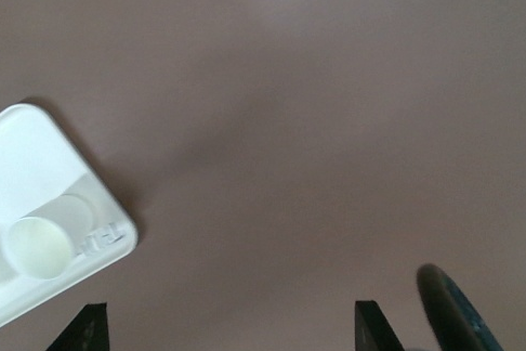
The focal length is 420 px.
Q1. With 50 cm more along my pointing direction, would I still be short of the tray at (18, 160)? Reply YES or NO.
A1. NO

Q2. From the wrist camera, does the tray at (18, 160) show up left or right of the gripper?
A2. The side of the gripper that the tray at (18, 160) is on is the left.

